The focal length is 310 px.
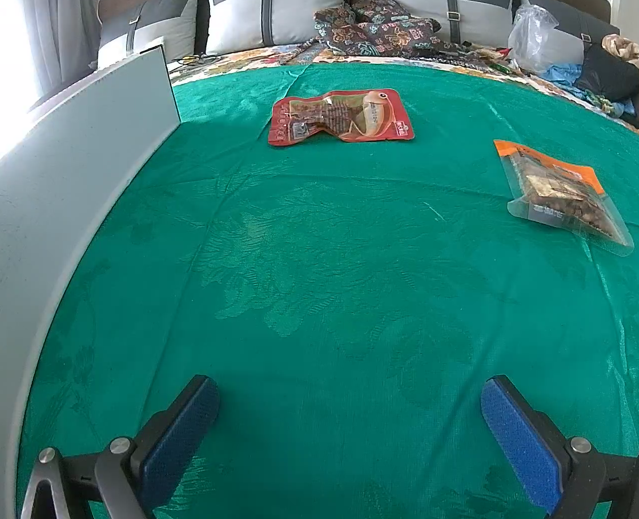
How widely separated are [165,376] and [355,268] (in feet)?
0.334

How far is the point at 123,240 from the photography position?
0.586ft

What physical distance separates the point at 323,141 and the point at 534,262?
17.4cm

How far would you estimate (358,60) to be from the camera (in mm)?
696

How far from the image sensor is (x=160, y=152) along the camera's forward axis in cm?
26.0

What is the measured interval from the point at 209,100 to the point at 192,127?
0.091 meters

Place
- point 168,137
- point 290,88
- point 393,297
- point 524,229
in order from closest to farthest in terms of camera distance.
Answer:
point 393,297 < point 524,229 < point 168,137 < point 290,88

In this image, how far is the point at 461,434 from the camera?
0.091 m

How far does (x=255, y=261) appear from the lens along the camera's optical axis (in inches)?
6.07

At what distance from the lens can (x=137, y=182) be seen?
227mm

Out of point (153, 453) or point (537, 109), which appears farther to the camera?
point (537, 109)

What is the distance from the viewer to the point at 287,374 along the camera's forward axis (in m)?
0.115

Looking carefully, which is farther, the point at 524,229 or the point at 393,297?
the point at 524,229

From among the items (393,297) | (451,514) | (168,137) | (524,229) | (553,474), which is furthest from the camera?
(168,137)

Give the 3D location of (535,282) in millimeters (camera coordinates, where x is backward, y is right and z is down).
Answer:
(-131, 111, 10)

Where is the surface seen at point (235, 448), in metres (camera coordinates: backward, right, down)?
(-0.096, -0.033, 0.069)

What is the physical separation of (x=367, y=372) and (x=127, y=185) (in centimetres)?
24.4

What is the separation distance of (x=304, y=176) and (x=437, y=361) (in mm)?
142

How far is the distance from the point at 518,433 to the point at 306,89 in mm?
374

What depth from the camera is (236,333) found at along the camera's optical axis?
0.128 m

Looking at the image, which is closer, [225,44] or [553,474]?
[553,474]

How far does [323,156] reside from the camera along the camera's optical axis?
216mm

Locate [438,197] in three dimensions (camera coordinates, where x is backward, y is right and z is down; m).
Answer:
(-0.178, 0.073, -0.039)
